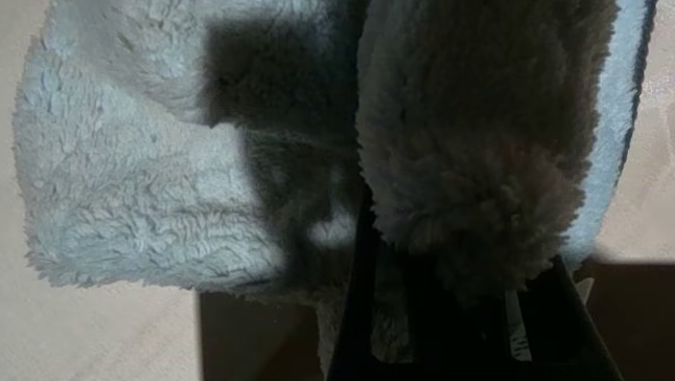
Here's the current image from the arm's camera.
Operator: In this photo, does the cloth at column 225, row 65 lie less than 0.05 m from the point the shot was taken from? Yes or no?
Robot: No.
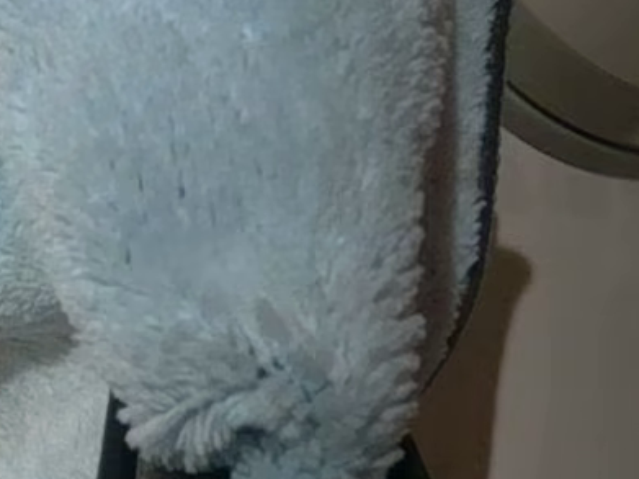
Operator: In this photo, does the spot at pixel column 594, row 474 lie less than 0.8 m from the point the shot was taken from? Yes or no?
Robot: Yes.
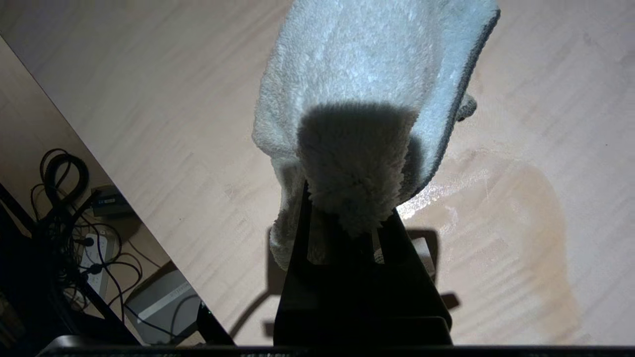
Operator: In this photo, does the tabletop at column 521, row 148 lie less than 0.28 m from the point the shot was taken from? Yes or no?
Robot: Yes.
